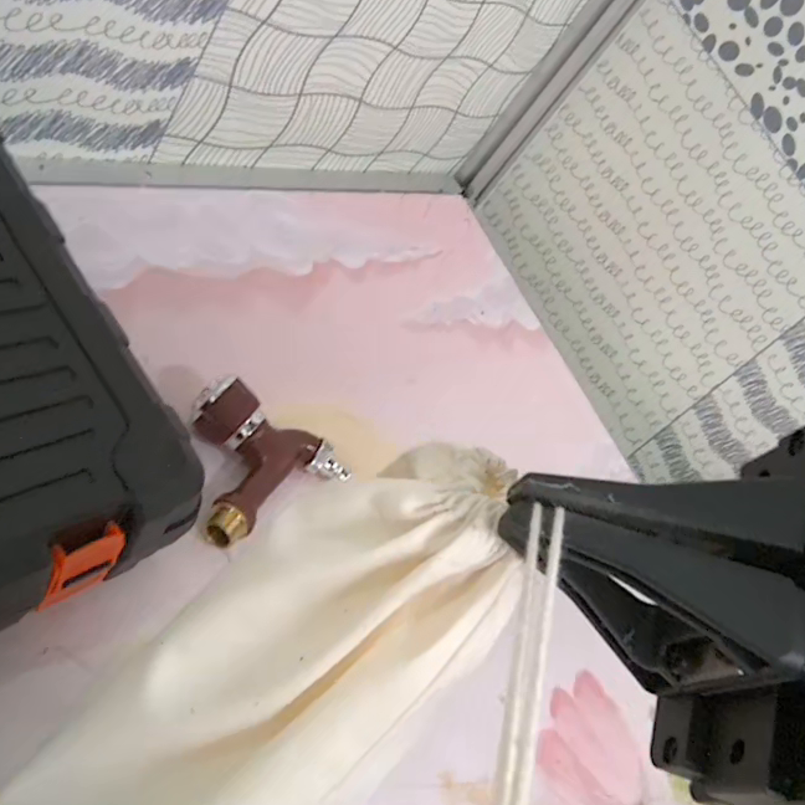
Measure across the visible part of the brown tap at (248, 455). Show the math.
Actual size ~ 7.0 cm
Opposite edges: (210, 390), (270, 493)
Size in pixels = sqrt((270 - 210)**2 + (493 - 390)**2) = 119 px
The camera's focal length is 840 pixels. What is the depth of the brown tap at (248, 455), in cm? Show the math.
Depth = focal length * actual size / size in pixels = 840 * 7.0 / 119 = 49.4 cm
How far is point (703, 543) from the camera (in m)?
0.228
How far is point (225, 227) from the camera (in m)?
0.648
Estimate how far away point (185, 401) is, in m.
0.542
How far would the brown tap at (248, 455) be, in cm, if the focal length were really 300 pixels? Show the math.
Depth = focal length * actual size / size in pixels = 300 * 7.0 / 119 = 17.6 cm
